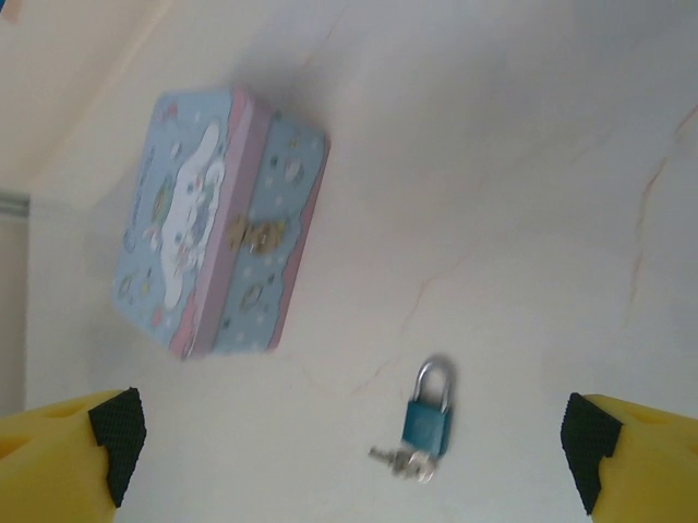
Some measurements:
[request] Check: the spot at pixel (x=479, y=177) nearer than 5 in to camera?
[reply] no
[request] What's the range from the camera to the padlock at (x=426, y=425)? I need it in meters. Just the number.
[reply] 0.229
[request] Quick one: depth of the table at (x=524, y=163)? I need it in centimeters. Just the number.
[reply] 22.4
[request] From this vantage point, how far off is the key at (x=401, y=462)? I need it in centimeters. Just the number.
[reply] 24.3
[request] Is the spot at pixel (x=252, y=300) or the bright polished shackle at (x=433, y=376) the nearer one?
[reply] bright polished shackle at (x=433, y=376)
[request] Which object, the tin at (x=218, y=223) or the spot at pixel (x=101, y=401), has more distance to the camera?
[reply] tin at (x=218, y=223)
